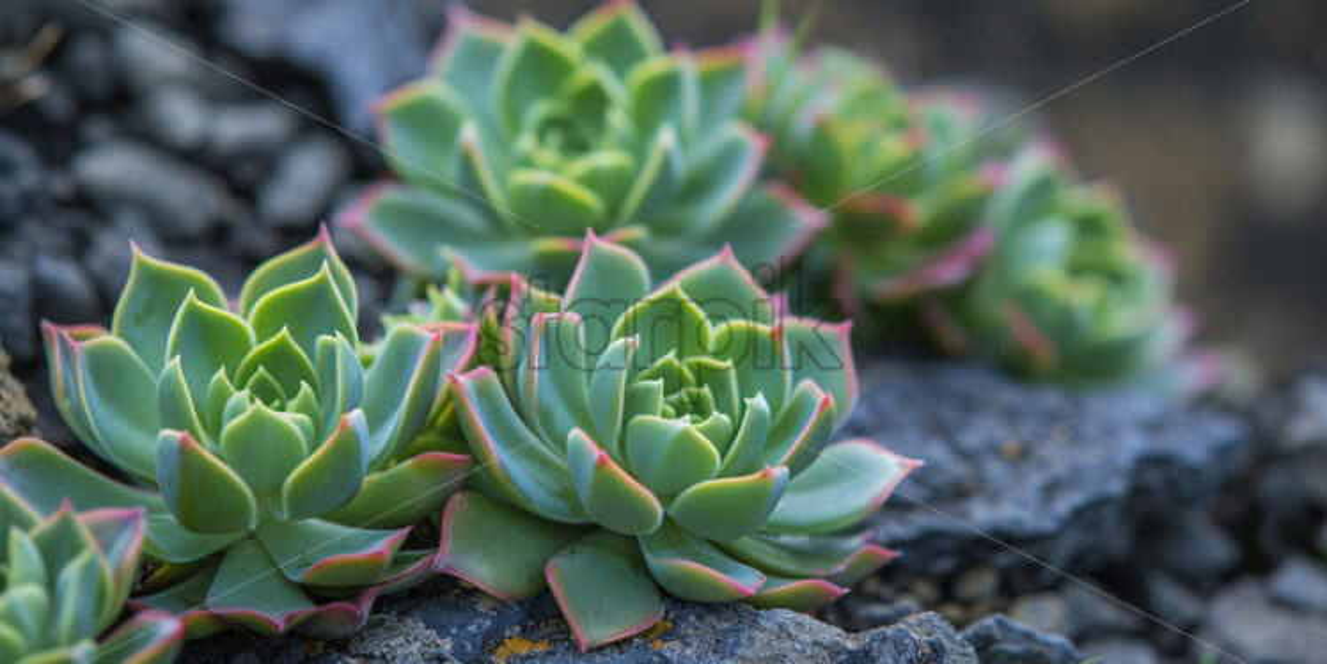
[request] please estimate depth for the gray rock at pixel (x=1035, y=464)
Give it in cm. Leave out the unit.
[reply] 42
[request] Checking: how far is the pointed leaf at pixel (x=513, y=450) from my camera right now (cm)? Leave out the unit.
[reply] 33
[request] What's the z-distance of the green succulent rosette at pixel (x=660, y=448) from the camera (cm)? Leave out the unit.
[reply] 32
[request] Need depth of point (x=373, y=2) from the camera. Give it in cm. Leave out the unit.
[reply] 51
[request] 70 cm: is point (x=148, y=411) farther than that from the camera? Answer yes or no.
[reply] no
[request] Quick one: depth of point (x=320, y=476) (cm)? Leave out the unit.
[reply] 30
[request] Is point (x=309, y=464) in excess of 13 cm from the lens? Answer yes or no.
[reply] yes
